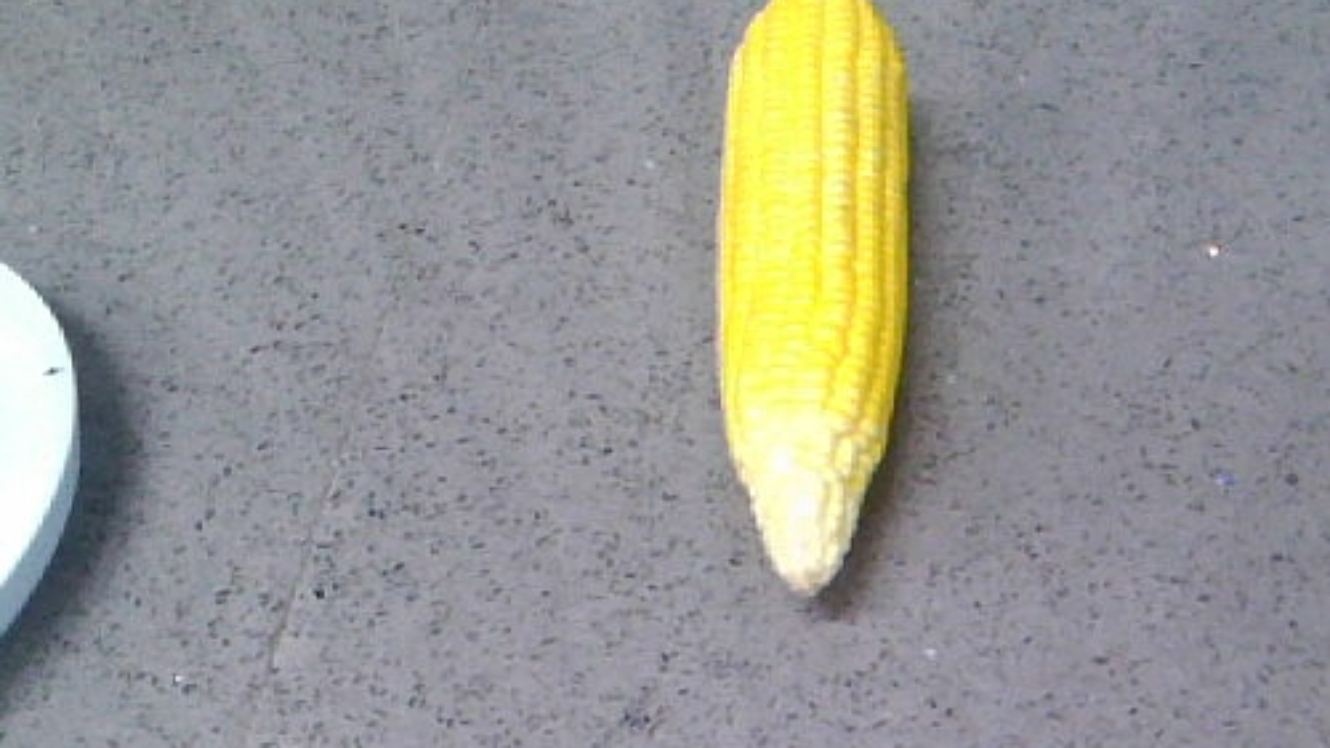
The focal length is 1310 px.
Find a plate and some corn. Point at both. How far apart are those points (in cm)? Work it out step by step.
Plate: pixel (27, 395), depth ~ 33.1 cm
Corn: pixel (815, 126), depth ~ 33.0 cm
Gap across the image ~ 20.8 cm
Depth gap = 33.1 - 33.0 = 0.1 cm
Total distance = sqrt(gap across the image**2 + depth gap**2) = sqrt(20.8**2 + 0.1**2) = 20.8 cm
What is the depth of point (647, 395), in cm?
34.1
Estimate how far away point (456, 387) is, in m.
0.34
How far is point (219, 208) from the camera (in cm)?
38.3
